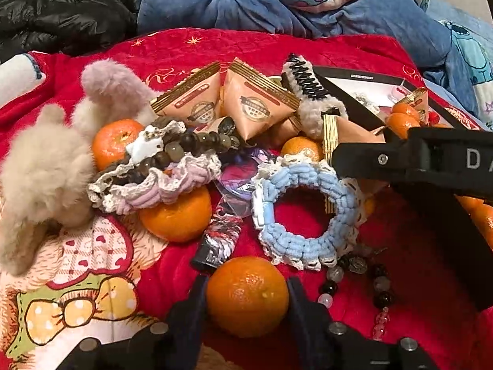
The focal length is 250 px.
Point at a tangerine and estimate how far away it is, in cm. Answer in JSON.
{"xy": [246, 293], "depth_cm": 9.7}
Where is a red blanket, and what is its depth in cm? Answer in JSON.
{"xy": [433, 311], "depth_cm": 11.3}
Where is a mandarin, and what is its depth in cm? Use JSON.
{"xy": [300, 143], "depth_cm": 15.2}
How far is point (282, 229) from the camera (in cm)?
13.4
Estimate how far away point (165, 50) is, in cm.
37.4
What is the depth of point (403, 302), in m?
0.118
